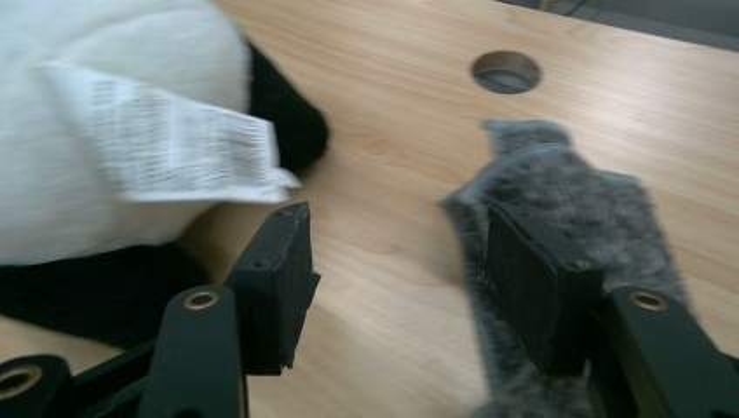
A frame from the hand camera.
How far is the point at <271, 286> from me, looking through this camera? Approximately 71mm.
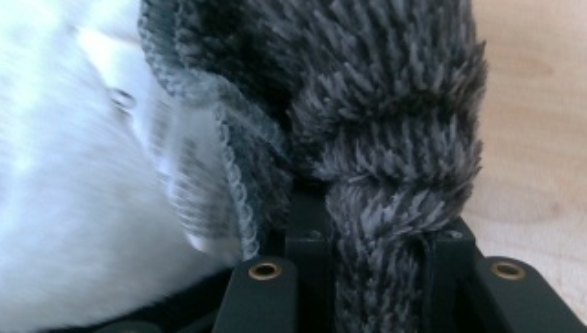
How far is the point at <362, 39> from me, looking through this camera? Approximately 73mm.
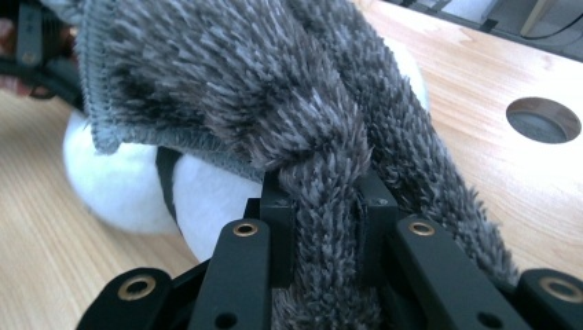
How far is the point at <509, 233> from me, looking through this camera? Approximately 190mm.
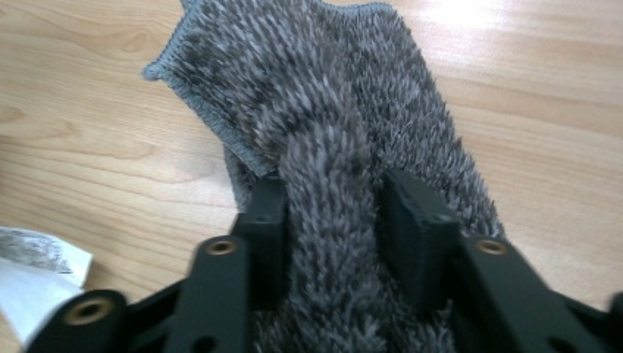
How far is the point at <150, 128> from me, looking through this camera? Approximately 153mm.
